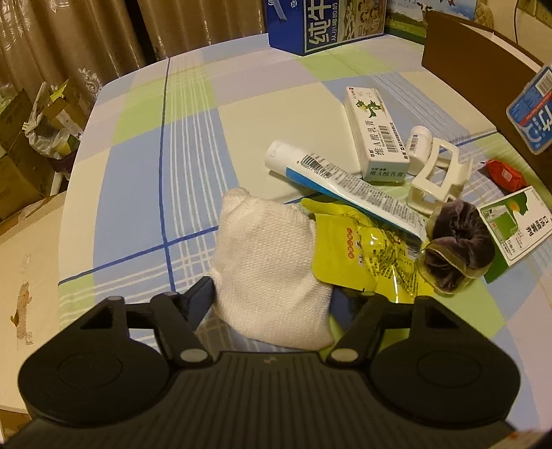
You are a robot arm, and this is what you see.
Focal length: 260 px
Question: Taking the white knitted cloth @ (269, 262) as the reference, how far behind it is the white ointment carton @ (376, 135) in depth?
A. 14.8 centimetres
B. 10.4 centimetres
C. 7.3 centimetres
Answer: C

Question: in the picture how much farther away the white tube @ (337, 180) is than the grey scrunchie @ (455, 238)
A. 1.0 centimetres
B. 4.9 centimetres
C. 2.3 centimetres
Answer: B

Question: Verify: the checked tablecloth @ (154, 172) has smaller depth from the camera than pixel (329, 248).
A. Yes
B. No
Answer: B

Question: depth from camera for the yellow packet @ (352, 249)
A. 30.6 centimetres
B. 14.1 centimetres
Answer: B

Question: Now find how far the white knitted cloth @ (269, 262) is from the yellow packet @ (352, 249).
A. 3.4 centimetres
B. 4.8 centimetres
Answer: B

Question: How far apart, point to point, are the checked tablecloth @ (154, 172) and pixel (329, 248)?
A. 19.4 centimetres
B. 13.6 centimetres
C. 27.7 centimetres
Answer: A

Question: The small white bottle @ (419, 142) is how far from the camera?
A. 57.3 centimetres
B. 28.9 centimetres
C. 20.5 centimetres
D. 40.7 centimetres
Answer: C

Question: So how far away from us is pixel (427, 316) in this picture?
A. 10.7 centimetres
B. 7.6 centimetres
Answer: B

